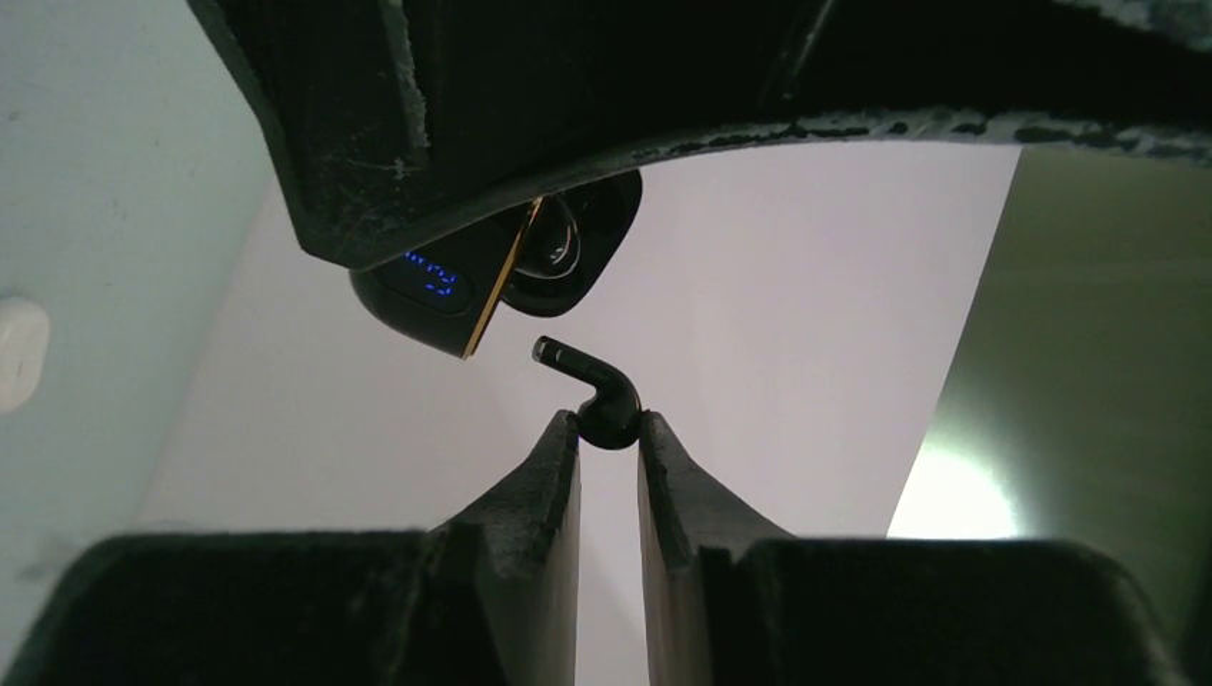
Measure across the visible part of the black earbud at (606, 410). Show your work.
Real size ~ 2.7 cm
Edge pixels: (568, 346), (628, 447)
Size in the image = sqrt((628 - 568)**2 + (447 - 346)**2) = 117 px
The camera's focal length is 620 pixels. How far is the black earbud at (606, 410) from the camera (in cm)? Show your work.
Distance = focal length * real size / size in the image = 620 * 2.7 / 117 = 14.3 cm
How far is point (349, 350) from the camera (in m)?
0.702
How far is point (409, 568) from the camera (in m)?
0.035
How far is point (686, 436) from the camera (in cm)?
81.0
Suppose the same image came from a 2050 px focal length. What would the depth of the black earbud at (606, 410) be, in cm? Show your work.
Distance = focal length * real size / size in the image = 2050 * 2.7 / 117 = 47.3 cm
